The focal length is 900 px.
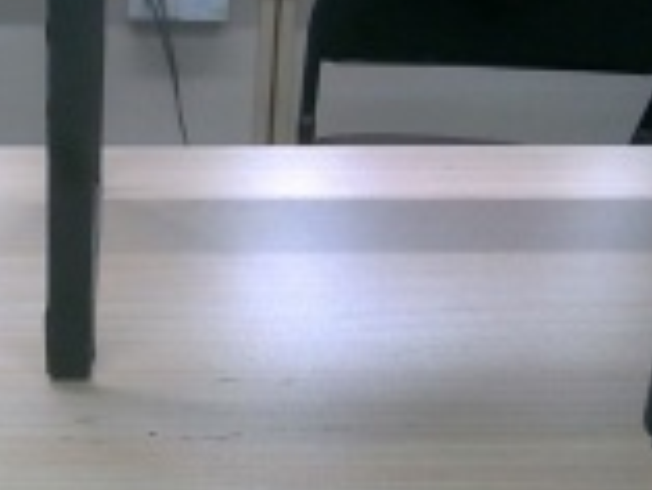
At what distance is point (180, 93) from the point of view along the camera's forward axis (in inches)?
58.39

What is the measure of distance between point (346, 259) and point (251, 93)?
1.15 m

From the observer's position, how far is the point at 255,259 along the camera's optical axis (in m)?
0.39

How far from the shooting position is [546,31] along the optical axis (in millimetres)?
1081

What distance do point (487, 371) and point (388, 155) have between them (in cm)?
26.2

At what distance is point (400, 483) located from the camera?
249 mm

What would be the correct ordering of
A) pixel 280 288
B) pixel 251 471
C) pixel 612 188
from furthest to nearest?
1. pixel 612 188
2. pixel 280 288
3. pixel 251 471

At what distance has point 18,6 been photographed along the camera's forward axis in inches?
54.22

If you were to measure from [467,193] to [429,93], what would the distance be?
3.463ft

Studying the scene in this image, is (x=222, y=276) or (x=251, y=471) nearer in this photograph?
(x=251, y=471)

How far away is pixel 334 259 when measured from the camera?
0.40 metres

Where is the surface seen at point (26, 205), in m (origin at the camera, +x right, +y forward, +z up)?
(-0.148, 0.430, 0.019)

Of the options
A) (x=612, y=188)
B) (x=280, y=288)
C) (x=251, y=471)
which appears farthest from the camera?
(x=612, y=188)

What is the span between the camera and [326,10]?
3.403 feet

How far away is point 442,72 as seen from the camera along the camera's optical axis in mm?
1520

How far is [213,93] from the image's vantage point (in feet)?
4.91

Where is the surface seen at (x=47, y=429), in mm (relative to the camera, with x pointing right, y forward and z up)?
(-78, 248, -53)

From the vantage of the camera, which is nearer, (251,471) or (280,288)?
(251,471)

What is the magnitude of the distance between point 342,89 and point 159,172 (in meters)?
1.03

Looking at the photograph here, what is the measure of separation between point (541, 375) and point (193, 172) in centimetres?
24.1

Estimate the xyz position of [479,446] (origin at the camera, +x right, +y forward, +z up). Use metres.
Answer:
(0.041, 0.272, -0.056)

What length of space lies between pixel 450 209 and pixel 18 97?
1.12 metres

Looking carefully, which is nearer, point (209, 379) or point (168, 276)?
point (209, 379)
